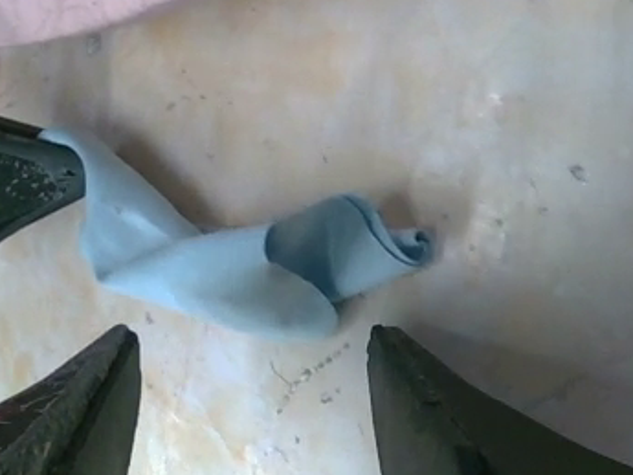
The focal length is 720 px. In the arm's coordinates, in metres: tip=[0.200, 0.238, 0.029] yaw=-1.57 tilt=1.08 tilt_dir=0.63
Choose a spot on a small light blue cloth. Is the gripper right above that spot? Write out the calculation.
Small light blue cloth: at (270, 281)
Going straight down, the gripper lands at: (308, 330)
Error right in the image ≈ -0.005 m
Error up in the image ≈ 0.011 m
Image right, in the arm's axes = (cos(yaw), sin(yaw)) = (cos(-1.57), sin(-1.57)) = (0.001, -1.000)
Image up, in the arm's axes = (-sin(yaw), cos(yaw)) = (1.000, 0.001)
Move = error right × image right + error up × image up = -0.005 × (0.001, -1.000) + 0.011 × (1.000, 0.001) = (0.011, 0.005) m
New position = tip + move = (0.200, 0.238) + (0.011, 0.005) = (0.211, 0.243) m
Distance to move = √(0.011² + 0.005²) = 0.012 m
Lined up (within 0.02 m)? 0.012 < 0.02, so yes
